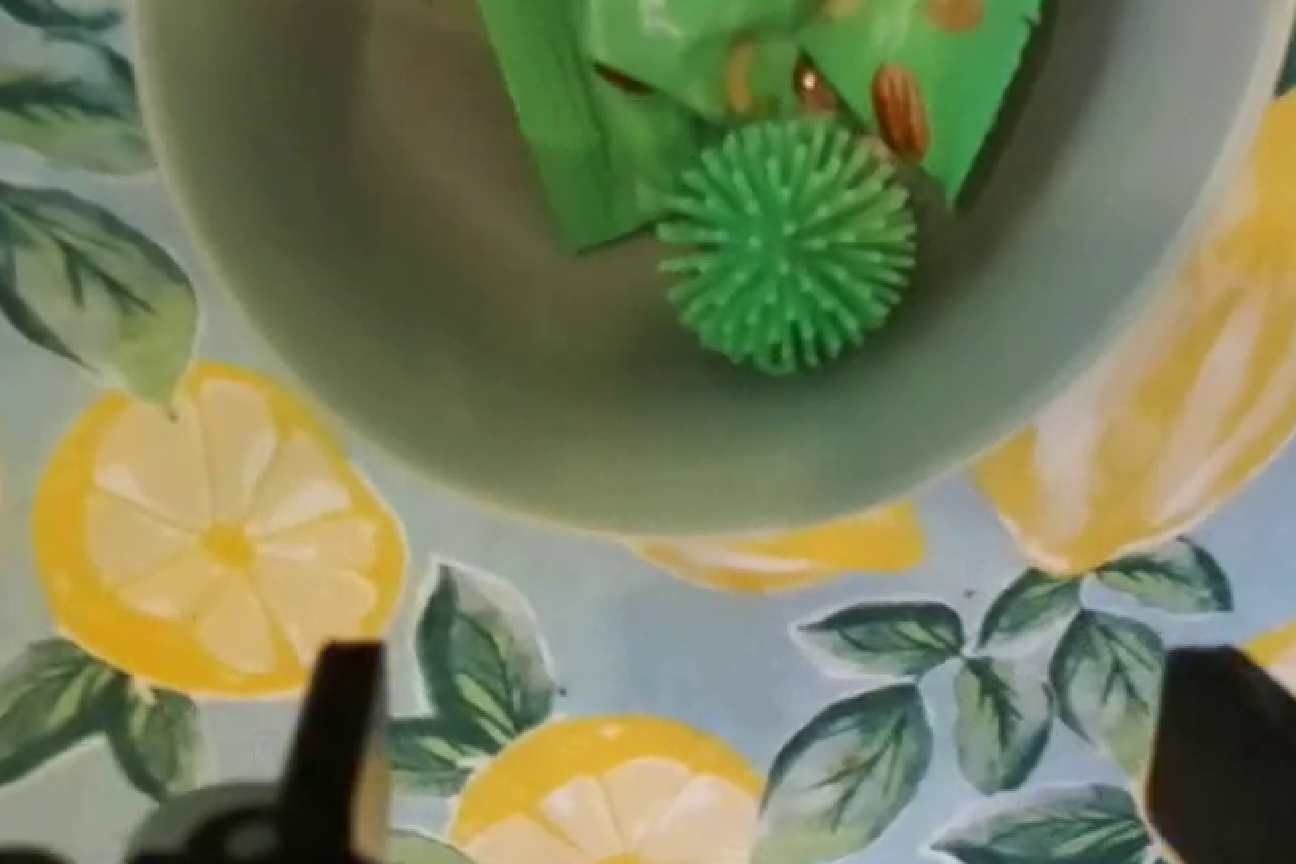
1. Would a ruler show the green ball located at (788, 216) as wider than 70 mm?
no
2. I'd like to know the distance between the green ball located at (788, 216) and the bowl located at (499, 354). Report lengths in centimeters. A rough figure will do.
5 cm
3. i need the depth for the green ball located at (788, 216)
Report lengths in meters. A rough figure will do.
0.21 m
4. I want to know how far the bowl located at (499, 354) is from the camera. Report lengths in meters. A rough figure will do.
0.23 m
